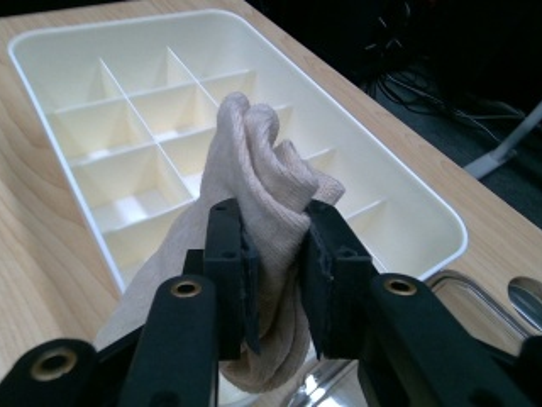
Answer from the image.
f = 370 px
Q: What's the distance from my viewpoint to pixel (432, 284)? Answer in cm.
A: Relative to the camera, pixel (432, 284) sits at a depth of 29.1 centimetres.
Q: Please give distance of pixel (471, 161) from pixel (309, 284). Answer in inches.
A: The distance from pixel (471, 161) to pixel (309, 284) is 61.9 inches.
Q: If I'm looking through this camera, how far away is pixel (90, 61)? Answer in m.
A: Measured from the camera, pixel (90, 61) is 0.295 metres away.
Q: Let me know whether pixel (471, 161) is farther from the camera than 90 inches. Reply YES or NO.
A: NO
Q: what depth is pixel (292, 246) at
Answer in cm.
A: Pixel (292, 246) appears at a camera distance of 9.1 centimetres.
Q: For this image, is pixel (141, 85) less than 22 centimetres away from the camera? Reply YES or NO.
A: NO
